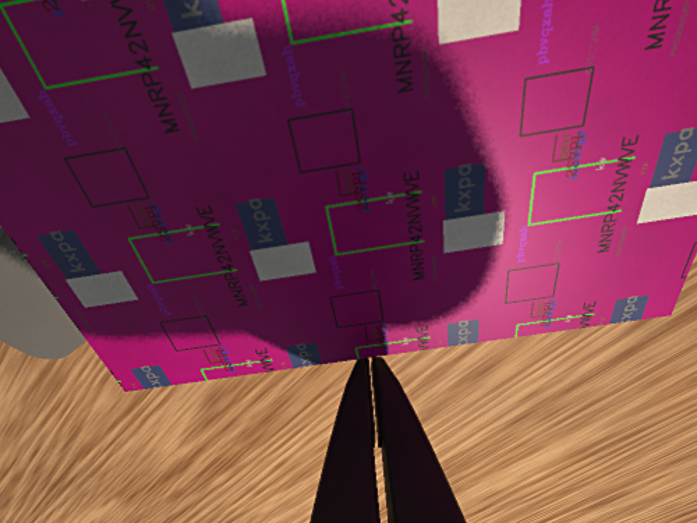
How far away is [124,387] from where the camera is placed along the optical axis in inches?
5.48

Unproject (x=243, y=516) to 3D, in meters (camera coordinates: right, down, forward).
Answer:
(-0.058, 0.141, 0.226)

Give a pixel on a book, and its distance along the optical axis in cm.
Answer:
(346, 168), 9.7 cm

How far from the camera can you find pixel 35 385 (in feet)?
0.51

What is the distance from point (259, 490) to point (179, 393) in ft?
0.27

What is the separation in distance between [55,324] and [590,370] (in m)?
0.20

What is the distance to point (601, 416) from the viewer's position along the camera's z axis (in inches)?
7.29

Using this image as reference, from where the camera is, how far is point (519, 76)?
8.7 cm

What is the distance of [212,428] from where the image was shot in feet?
0.58

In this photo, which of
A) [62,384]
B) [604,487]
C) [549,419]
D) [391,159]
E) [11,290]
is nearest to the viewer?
[391,159]

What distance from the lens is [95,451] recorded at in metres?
0.18

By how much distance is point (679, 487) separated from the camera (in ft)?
0.75

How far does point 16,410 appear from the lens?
16.5 cm

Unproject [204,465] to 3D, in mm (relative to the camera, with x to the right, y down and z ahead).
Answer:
(-68, 97, 194)

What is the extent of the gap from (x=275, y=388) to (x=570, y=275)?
0.376 feet

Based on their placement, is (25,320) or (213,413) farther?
(213,413)

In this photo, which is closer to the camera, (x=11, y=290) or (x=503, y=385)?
(x=11, y=290)

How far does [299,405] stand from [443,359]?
0.207ft
